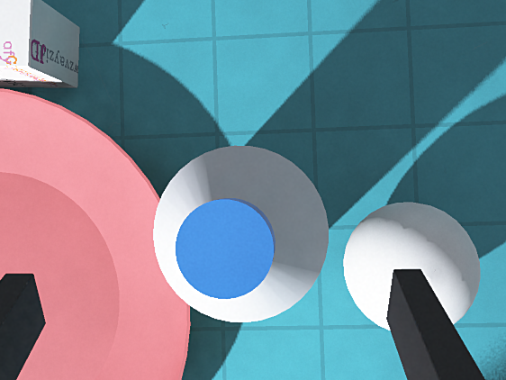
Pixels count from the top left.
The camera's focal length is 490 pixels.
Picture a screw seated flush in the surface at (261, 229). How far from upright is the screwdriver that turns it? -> 1°
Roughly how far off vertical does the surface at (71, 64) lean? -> 0°
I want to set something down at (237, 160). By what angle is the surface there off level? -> 53°
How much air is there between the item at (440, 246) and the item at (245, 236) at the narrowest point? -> 1.6 cm
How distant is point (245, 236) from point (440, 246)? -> 11.6 cm
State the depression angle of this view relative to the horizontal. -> 85°
